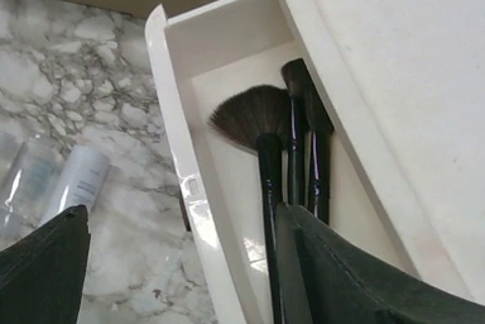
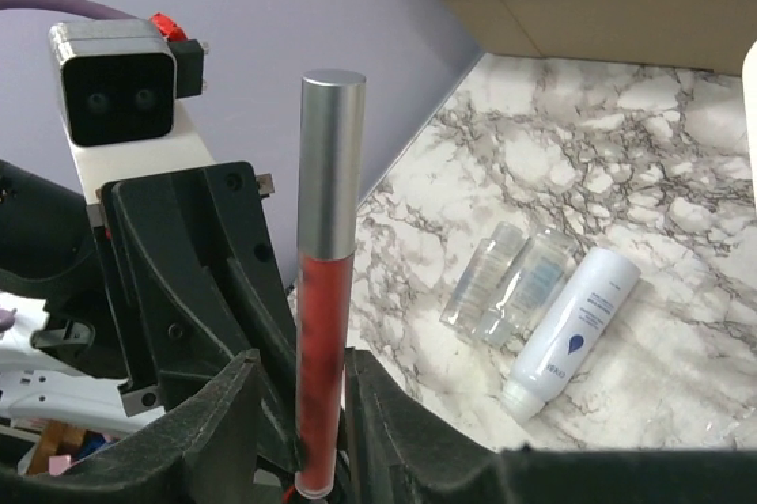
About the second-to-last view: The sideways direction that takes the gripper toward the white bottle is left.
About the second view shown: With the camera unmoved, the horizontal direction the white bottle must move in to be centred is left.
